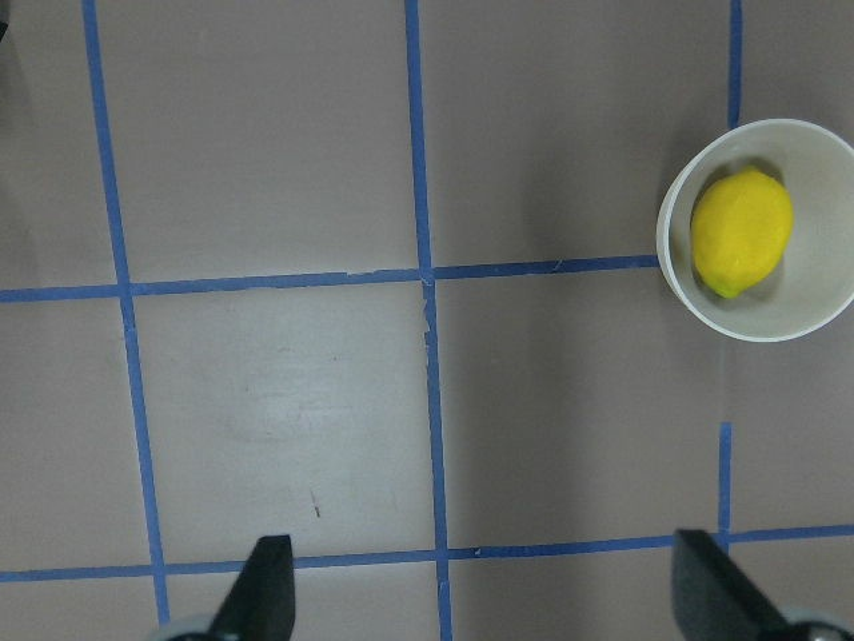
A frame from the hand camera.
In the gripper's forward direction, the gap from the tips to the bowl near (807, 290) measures 30 cm.
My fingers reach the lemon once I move 20 cm to the right, 10 cm up and 28 cm forward.
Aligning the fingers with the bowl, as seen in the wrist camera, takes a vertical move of 5 cm up.
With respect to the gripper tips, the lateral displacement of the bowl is 26 cm to the right.
